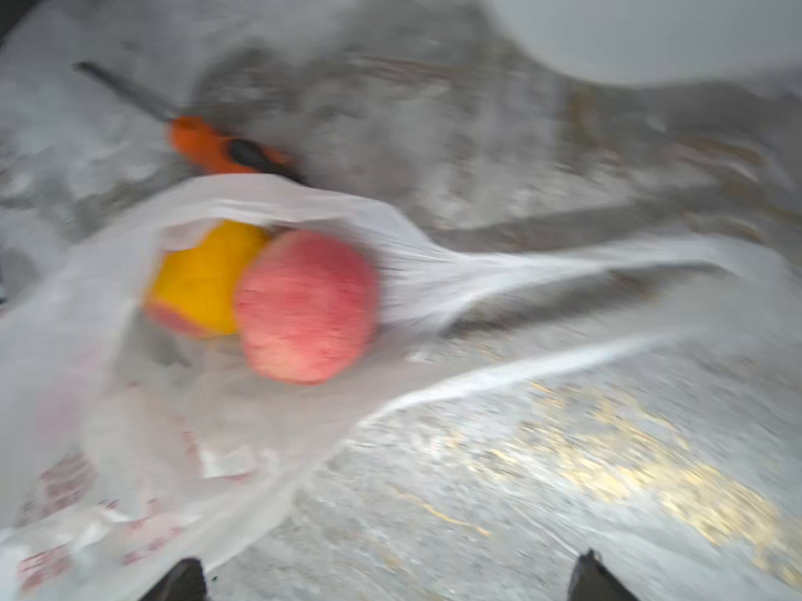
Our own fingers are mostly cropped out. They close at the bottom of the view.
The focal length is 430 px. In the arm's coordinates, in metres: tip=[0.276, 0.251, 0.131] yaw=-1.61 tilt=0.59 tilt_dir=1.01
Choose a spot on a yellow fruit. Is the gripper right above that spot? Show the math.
Yellow fruit: pixel (204, 278)
Where the gripper would land: (528, 408)
Offset right in the image: about -0.146 m
Offset up in the image: about 0.054 m
Image right, in the arm's axes = (cos(yaw), sin(yaw)) = (cos(-1.61), sin(-1.61)) = (-0.039, -0.999)
Image up, in the arm's axes = (-sin(yaw), cos(yaw)) = (0.999, -0.039)
Move = offset right * image right + offset up * image up = -0.146 * (-0.039, -0.999) + 0.054 * (0.999, -0.039) = (0.060, 0.144) m
Goal = tip + move = (0.276, 0.251) + (0.060, 0.144) = (0.336, 0.395) m
Distance to move = sqrt(0.060^2 + 0.144^2) = 0.156 m
Lined up (within 0.02 m)? 0.156 >= 0.02, so no
